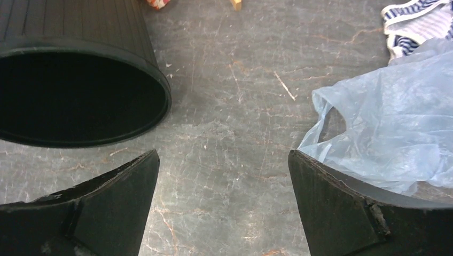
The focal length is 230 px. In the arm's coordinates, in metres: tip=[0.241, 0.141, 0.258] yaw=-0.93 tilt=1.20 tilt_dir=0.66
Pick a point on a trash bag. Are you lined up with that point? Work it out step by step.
Trash bag: pixel (392, 149)
Going straight down, the gripper lands at: (230, 184)
Gap right in the picture ≈ 0.221 m
Gap up in the picture ≈ 0.039 m
Picture right, in the arm's axes = (cos(yaw), sin(yaw)) = (cos(-0.93), sin(-0.93)) = (0.598, -0.802)
Picture up, in the arm's axes = (-sin(yaw), cos(yaw)) = (0.802, 0.598)
Move = gap right · picture right + gap up · picture up = 0.221 · (0.598, -0.802) + 0.039 · (0.802, 0.598) = (0.163, -0.154) m
Target = tip + move = (0.241, 0.141) + (0.163, -0.154) = (0.404, -0.013) m
Length of the move = √(0.163² + (-0.154)²) = 0.224 m
Lined up (within 0.02 m)? 0.224 ≥ 0.02, so no
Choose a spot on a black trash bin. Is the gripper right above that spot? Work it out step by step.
Black trash bin: pixel (85, 96)
Going straight down, the gripper lands at: (230, 184)
Gap right in the picture ≈ -0.270 m
Gap up in the picture ≈ 0.159 m
Picture right, in the arm's axes = (cos(yaw), sin(yaw)) = (cos(-0.93), sin(-0.93)) = (0.598, -0.802)
Picture up, in the arm's axes = (-sin(yaw), cos(yaw)) = (0.802, 0.598)
Move = gap right · picture right + gap up · picture up = -0.270 · (0.598, -0.802) + 0.159 · (0.802, 0.598) = (-0.034, 0.312) m
Target = tip + move = (0.241, 0.141) + (-0.034, 0.312) = (0.207, 0.453) m
Length of the move = √((-0.034)² + 0.312²) = 0.314 m
Lined up (within 0.02 m)? 0.314 ≥ 0.02, so no
